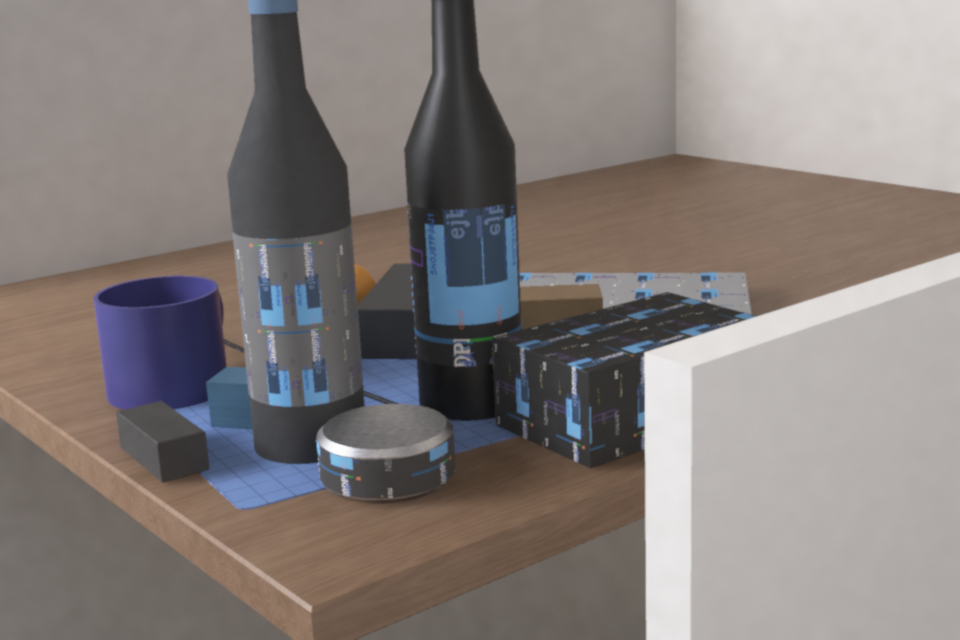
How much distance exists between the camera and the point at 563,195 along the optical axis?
165.2 centimetres

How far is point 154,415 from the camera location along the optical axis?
0.860 meters

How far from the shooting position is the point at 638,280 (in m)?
1.163

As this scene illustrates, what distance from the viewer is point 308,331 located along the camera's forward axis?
815 mm

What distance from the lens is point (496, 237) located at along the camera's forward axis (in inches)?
34.32

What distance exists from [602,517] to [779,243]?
65.5 cm

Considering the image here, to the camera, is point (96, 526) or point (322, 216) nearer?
point (322, 216)

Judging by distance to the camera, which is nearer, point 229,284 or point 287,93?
point 287,93

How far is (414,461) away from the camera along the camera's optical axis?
77.0cm

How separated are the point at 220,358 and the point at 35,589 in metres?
0.599

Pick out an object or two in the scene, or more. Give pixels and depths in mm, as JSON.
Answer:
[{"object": "box", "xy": [592, 374], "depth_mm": 796}, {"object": "bottle", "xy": [292, 251], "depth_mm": 799}]

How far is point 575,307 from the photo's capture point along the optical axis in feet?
3.298

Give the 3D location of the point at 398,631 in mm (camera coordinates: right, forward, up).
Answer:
(-111, 1765, -425)

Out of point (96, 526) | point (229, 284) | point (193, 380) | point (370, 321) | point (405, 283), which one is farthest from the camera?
point (96, 526)

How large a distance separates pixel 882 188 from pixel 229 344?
901 millimetres

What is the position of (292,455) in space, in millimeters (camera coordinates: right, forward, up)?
(-122, 839, -88)

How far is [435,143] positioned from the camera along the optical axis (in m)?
0.853

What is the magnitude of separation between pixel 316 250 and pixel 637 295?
392 millimetres
